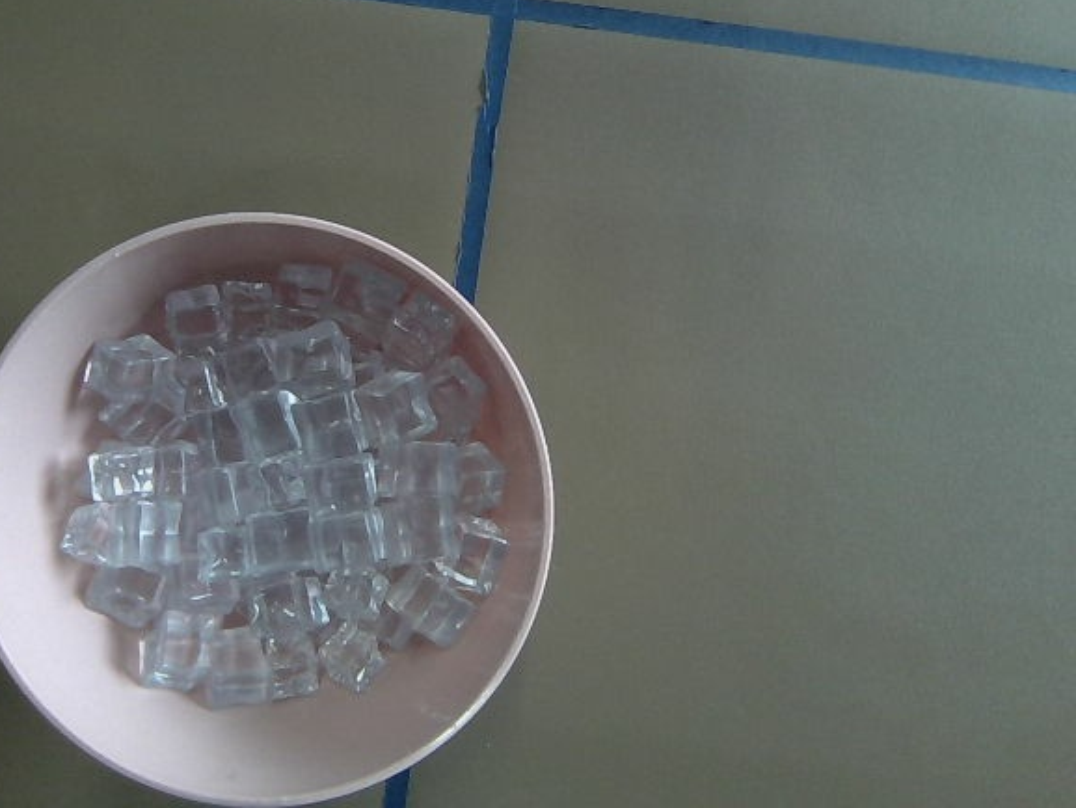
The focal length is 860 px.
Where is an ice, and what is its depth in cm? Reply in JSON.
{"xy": [127, 592], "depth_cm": 33.6}
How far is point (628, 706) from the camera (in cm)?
39.0
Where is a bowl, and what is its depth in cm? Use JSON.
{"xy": [328, 743], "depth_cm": 32.7}
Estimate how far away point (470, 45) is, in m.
0.384
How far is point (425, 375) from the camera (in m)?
0.332
